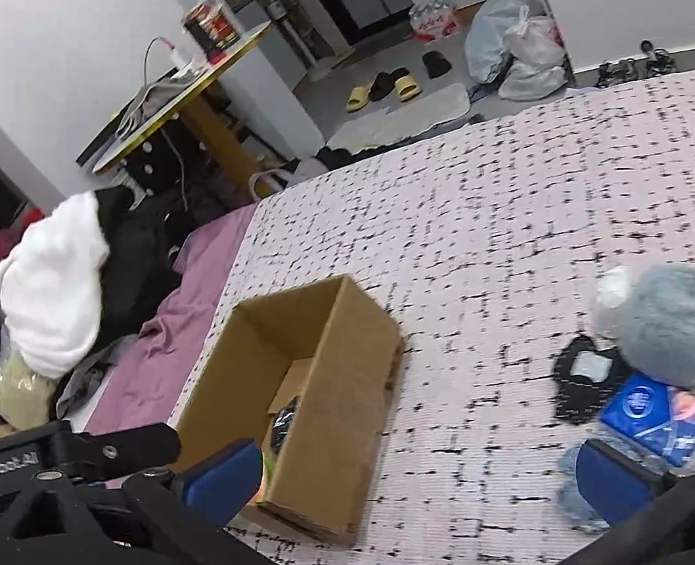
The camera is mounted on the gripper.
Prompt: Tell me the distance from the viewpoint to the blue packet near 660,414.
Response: 249 mm

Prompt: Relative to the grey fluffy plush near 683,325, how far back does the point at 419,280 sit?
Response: 265 mm

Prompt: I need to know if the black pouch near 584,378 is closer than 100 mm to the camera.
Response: no

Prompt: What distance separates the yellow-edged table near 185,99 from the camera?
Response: 883 mm

